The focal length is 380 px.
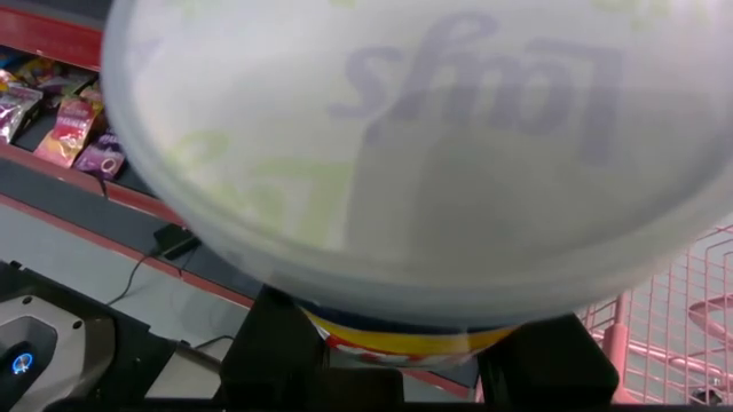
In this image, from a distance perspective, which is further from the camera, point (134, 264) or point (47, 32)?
point (134, 264)

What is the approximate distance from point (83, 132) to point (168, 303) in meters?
0.575

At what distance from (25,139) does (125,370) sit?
849 mm

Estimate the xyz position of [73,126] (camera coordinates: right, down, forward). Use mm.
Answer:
(-650, -178, 839)

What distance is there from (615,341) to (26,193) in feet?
5.438

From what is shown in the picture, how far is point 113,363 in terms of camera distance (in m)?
0.320

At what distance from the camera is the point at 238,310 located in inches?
44.25

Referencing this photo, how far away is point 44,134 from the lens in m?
0.864

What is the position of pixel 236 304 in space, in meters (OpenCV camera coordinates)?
(-0.383, 0.300, 1.129)

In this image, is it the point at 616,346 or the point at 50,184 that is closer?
the point at 616,346

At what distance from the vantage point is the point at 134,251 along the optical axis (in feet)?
3.769

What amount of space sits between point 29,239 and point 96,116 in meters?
0.792

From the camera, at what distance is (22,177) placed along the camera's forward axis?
1289 millimetres

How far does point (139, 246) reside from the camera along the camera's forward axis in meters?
1.147

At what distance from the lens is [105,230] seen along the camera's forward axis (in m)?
1.182

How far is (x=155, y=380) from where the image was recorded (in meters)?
0.293

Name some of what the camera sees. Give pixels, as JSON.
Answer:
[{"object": "pink wire cart", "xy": [677, 309]}]
